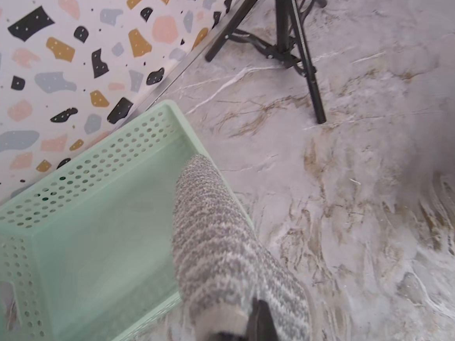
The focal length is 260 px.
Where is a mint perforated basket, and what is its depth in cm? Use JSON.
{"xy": [74, 255], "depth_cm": 41.8}
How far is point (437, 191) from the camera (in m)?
0.39
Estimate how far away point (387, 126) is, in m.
0.43
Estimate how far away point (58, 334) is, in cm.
37.6
